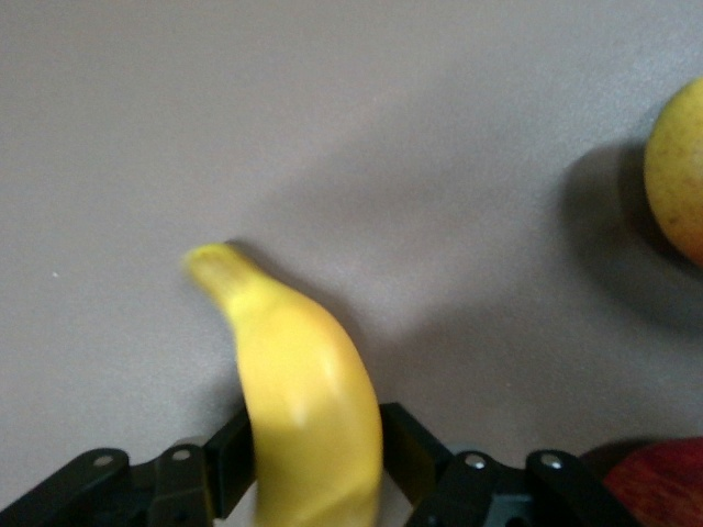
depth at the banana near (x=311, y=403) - 11.8cm
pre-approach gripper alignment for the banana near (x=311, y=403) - left by 0.2cm, up by 2.9cm
